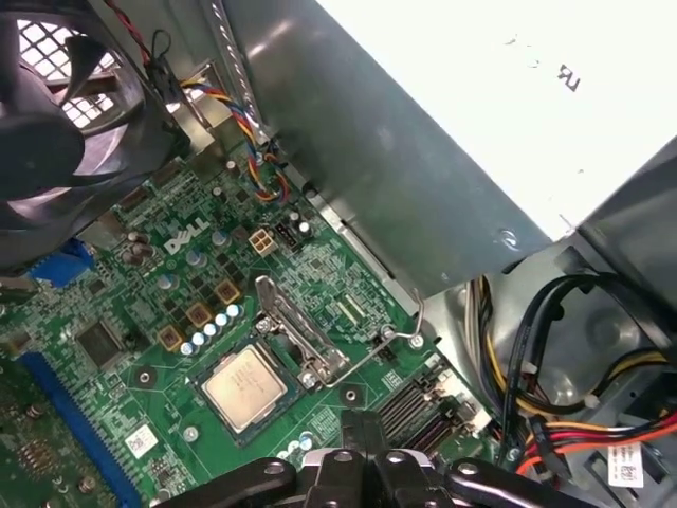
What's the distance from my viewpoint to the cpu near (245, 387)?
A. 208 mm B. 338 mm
A. 208 mm
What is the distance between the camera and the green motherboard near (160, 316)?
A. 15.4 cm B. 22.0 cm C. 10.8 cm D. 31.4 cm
B. 22.0 cm
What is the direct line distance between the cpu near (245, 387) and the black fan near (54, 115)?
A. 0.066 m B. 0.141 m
B. 0.141 m
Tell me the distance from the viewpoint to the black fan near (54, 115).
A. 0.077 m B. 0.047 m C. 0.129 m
C. 0.129 m
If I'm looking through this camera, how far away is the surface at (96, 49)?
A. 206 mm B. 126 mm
B. 126 mm
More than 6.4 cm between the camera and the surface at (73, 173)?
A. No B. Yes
B. Yes
